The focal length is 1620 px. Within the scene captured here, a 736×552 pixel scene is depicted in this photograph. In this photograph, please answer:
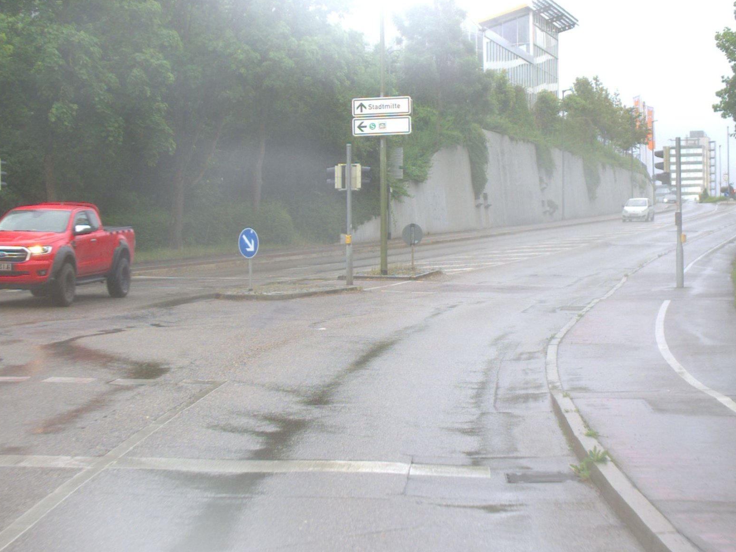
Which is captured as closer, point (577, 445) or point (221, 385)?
point (577, 445)

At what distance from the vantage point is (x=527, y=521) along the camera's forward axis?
911 cm

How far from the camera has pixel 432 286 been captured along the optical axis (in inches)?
1539

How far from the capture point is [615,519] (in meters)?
9.18

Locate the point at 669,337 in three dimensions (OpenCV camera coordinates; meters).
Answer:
(4.31, 0.87, 23.28)

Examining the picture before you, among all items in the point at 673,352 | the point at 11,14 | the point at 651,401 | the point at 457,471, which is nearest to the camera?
the point at 457,471

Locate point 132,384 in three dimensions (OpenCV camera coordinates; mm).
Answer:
(-2470, 1131, 16906)

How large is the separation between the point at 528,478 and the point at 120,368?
27.9 ft

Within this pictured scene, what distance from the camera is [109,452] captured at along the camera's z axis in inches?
463

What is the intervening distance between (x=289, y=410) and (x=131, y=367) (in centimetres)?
439

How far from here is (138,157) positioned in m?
47.7

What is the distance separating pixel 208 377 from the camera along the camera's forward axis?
17.7 metres

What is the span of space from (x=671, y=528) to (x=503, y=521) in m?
1.20

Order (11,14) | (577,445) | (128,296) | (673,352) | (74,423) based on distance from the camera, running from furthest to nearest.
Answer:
1. (11,14)
2. (128,296)
3. (673,352)
4. (74,423)
5. (577,445)

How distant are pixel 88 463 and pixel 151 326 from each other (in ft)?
51.3

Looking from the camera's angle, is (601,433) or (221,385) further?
(221,385)

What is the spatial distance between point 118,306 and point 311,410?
16806 millimetres

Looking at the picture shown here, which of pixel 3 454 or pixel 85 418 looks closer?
pixel 3 454

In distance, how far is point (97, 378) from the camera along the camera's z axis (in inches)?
692

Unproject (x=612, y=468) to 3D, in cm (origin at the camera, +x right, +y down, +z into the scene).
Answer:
(155, 121, 1031)

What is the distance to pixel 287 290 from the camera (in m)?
34.2

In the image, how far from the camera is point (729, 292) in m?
35.8

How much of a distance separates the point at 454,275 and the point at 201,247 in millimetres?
17641
